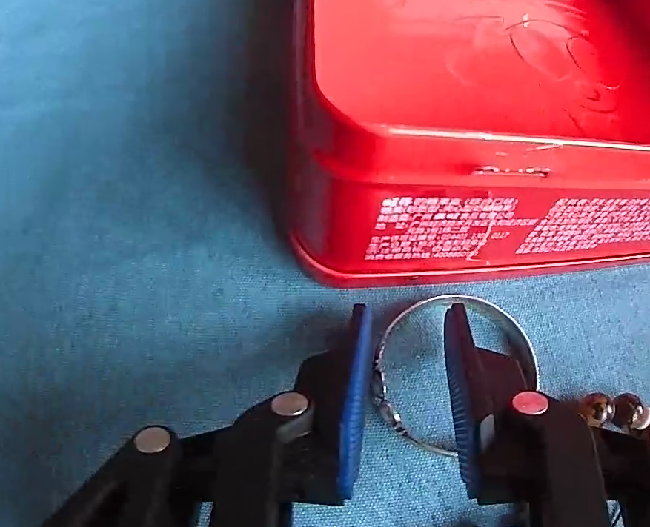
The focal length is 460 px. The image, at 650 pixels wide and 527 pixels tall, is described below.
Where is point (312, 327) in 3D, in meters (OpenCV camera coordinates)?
(-0.004, 0.018, 0.131)

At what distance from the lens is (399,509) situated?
10.9cm

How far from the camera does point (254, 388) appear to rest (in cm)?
12.2

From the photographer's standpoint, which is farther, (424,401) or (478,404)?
(424,401)

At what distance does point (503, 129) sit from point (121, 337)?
16.1cm

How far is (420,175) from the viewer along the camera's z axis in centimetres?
8.6

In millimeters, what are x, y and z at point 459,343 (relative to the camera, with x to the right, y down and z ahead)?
(30, 19, 99)

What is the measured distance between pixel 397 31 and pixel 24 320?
199 mm

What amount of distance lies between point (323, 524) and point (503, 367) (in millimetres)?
63

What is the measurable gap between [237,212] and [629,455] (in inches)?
4.98

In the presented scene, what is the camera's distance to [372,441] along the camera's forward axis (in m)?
0.117

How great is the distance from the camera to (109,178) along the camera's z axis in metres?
0.147

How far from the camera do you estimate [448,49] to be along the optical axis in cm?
19.4

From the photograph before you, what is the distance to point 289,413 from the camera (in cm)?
8.0

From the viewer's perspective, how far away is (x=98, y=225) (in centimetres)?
13.9

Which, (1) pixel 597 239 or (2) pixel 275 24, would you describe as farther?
(2) pixel 275 24

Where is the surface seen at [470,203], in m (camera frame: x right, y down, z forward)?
(0.032, -0.013, 0.097)

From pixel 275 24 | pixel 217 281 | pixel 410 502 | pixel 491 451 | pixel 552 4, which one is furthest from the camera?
pixel 552 4

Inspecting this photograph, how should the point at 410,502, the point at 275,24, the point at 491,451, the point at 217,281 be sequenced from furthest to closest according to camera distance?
1. the point at 275,24
2. the point at 217,281
3. the point at 410,502
4. the point at 491,451

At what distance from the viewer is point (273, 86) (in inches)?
6.76

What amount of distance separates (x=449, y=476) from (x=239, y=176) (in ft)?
0.375

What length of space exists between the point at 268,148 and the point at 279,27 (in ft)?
0.245

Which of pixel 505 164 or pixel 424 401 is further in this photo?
pixel 424 401
